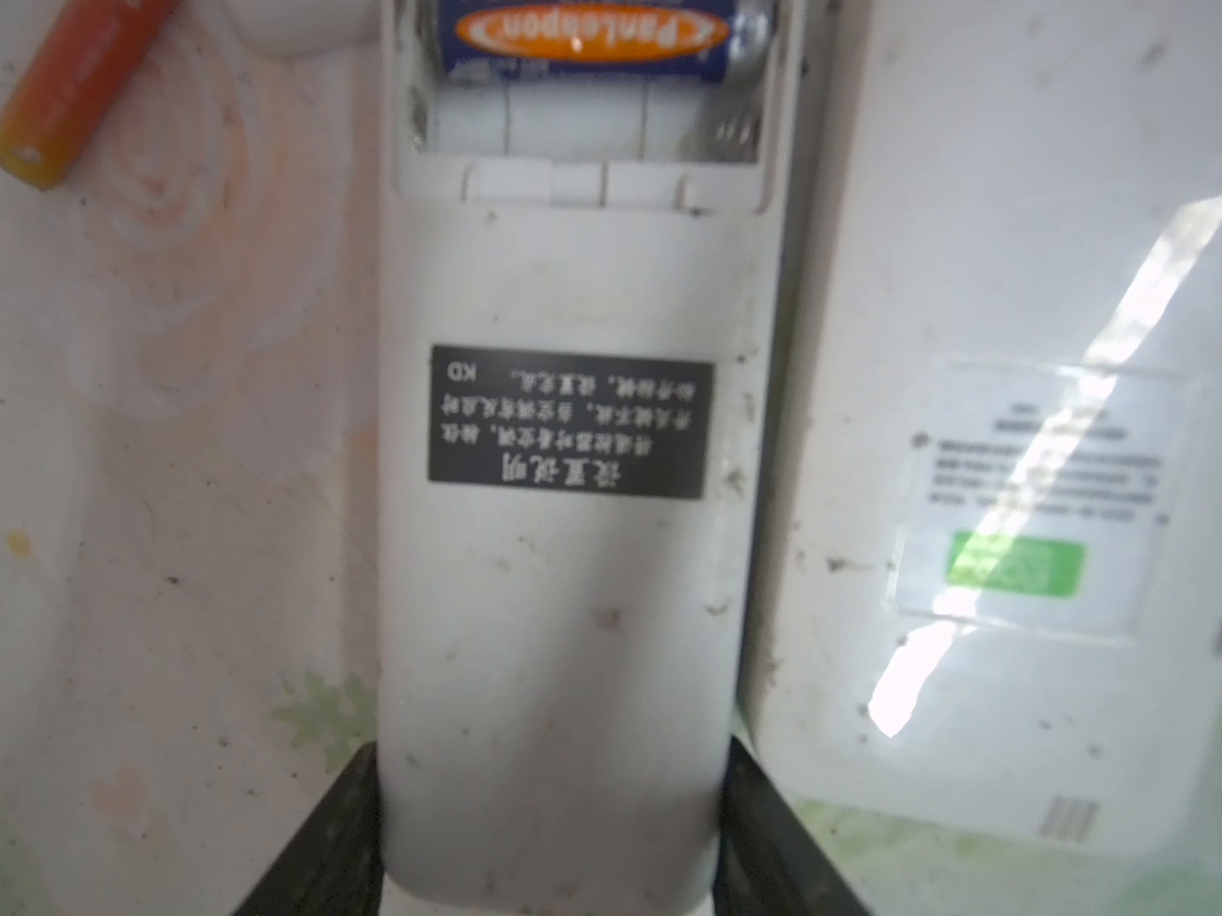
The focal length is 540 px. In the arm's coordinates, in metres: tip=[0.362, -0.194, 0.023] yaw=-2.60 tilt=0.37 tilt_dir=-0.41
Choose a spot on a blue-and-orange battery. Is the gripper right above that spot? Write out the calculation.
Blue-and-orange battery: at (496, 38)
Spot straight below the gripper: (544, 778)
Error right in the image ≈ -0.003 m
Error up in the image ≈ 0.105 m
Image right, in the arm's axes = (cos(yaw), sin(yaw)) = (cos(-2.60), sin(-2.60)) = (-0.857, -0.516)
Image up, in the arm's axes = (-sin(yaw), cos(yaw)) = (0.516, -0.857)
Move = error right × image right + error up × image up = -0.003 × (-0.857, -0.516) + 0.105 × (0.516, -0.857) = (0.057, -0.088) m
Goal = tip + move = (0.362, -0.194) + (0.057, -0.088) = (0.419, -0.282) m
Distance to move = √(0.057² + (-0.088)²) = 0.105 m
Lined up (within 0.02 m)? 0.105 ≥ 0.02, so no
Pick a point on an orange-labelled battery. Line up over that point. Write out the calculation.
Orange-labelled battery: at (98, 42)
Spot straight below the gripper: (544, 778)
Error right in the image ≈ -0.075 m
Error up in the image ≈ 0.116 m
Image right, in the arm's axes = (cos(yaw), sin(yaw)) = (cos(-2.60), sin(-2.60)) = (-0.857, -0.516)
Image up, in the arm's axes = (-sin(yaw), cos(yaw)) = (0.516, -0.857)
Move = error right × image right + error up × image up = -0.075 × (-0.857, -0.516) + 0.116 × (0.516, -0.857) = (0.124, -0.061) m
Goal = tip + move = (0.362, -0.194) + (0.124, -0.061) = (0.486, -0.255) m
Distance to move = √(0.124² + (-0.061)²) = 0.138 m
Already lined up (within 0.02 m)? 0.138 ≥ 0.02, so no
